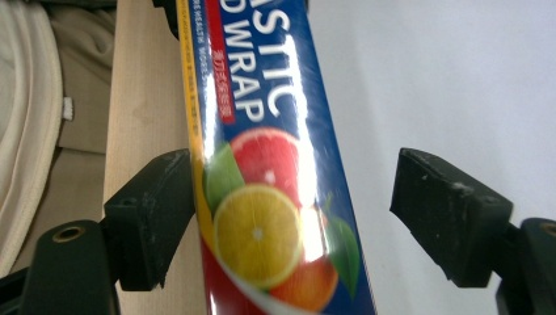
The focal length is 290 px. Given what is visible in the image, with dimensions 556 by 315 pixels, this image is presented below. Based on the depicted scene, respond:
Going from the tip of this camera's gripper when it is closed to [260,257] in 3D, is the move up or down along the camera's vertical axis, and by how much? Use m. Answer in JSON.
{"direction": "down", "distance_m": 0.026}

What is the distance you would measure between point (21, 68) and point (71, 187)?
0.285 feet

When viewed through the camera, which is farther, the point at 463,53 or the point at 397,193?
the point at 463,53

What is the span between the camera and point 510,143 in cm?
20.3

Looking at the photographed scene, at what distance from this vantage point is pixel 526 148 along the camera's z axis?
7.96 inches

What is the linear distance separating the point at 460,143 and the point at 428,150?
25 mm

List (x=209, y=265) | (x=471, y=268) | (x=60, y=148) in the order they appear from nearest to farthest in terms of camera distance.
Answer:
1. (x=471, y=268)
2. (x=209, y=265)
3. (x=60, y=148)

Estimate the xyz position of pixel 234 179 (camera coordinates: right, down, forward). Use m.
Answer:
(-0.015, 0.007, 0.097)

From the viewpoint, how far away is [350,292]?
3.56 inches

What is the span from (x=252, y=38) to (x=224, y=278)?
3.39 inches

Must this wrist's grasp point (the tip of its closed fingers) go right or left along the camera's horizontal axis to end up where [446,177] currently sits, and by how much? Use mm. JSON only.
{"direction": "right", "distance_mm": 36}

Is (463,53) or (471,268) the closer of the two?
(471,268)

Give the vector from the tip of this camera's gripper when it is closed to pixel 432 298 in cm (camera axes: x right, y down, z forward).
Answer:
(8.7, 8.1, 6.3)

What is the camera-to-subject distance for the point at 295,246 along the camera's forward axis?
92 millimetres

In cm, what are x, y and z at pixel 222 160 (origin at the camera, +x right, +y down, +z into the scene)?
(-1.9, 0.1, 9.8)

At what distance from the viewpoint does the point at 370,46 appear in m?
0.222

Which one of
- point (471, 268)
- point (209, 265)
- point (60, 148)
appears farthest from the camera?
point (60, 148)

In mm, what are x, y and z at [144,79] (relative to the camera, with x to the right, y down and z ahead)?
(-101, -59, 217)

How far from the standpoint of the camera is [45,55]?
8.09 inches

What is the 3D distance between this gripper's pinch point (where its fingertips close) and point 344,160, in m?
0.092

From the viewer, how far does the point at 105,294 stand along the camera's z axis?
49mm

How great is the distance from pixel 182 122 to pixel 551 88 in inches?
11.02

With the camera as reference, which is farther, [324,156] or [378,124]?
[378,124]

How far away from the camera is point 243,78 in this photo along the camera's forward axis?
0.105 meters

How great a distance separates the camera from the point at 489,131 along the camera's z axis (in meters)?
0.205

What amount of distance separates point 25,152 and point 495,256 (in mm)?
249

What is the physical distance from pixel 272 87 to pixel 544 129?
22.2 cm
